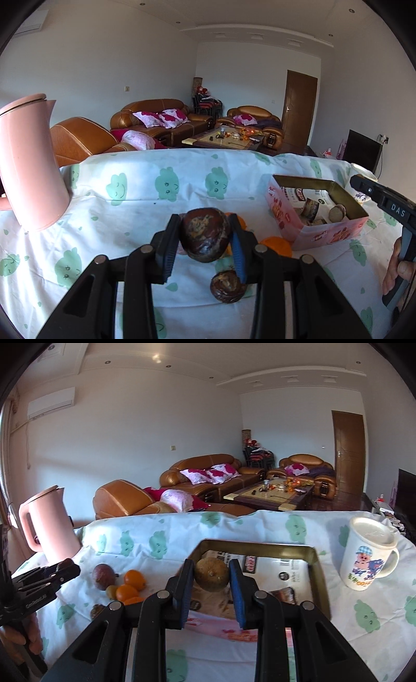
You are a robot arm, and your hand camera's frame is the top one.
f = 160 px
Let me know the depth of the orange tangerine near 276,245. 15.9 centimetres
How far is the surface at 189,276 from where the picture was taken? 15.4 centimetres
Based on this photo, what's the distance between the dark brown wrinkled round fruit near 205,238 and the orange tangerine near 276,245? 11.6 centimetres
the depth at the surface at 122,82? 206.9 centimetres
